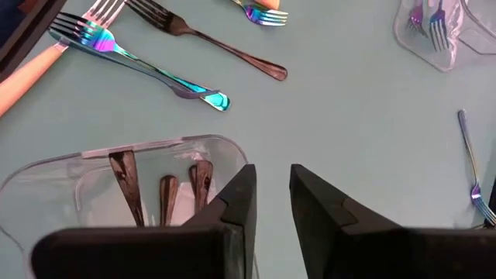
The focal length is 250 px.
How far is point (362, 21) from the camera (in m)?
0.392
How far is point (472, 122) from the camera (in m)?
0.464
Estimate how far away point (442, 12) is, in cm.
43.9
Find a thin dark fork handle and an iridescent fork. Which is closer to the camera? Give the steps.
Thin dark fork handle: at (276, 70), depth ≈ 33.7 cm
Iridescent fork: at (476, 197), depth ≈ 45.2 cm
Depths: 33.7 < 45.2
Answer: thin dark fork handle
